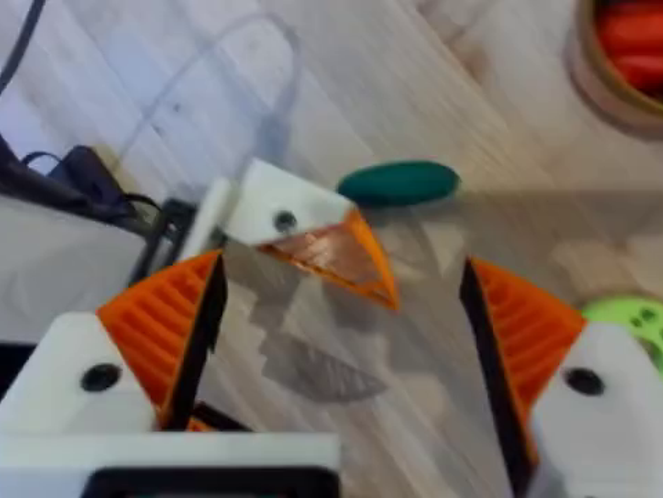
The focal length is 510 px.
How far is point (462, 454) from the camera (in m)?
0.40
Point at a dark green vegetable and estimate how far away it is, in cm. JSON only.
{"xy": [405, 181], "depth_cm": 36.4}
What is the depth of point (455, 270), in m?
0.39
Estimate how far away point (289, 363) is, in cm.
42.9
